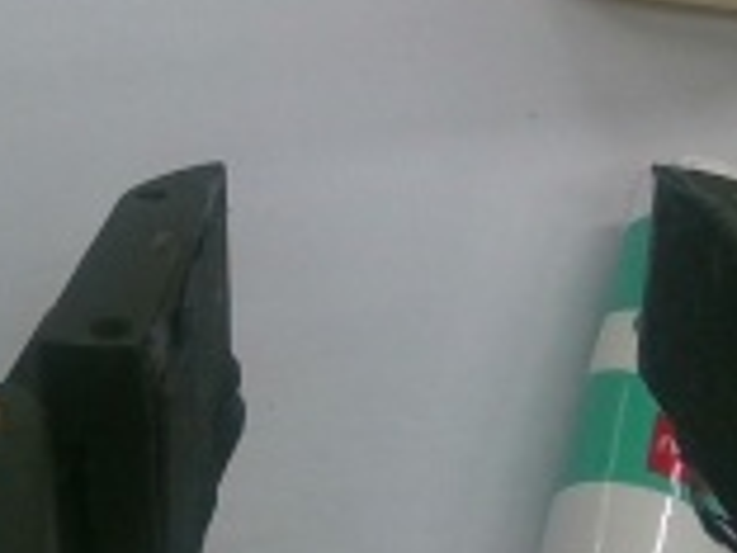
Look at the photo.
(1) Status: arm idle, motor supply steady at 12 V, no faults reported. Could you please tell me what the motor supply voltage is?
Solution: The motor supply is at 12 V.
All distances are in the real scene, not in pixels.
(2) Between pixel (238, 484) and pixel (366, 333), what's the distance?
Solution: 3.6 cm
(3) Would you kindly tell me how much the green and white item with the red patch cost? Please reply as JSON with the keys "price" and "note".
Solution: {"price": null, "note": "The price can't be told from the photo."}
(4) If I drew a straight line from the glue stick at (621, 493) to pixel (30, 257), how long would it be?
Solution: 10.0 cm
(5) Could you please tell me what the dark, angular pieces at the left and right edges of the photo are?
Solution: They are the two jaws of a gripper.
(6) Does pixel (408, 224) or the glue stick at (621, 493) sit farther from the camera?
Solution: Pixel (408, 224)
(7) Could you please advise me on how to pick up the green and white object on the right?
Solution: Hold it gently but firmly around its rounded sides, as it could roll away.
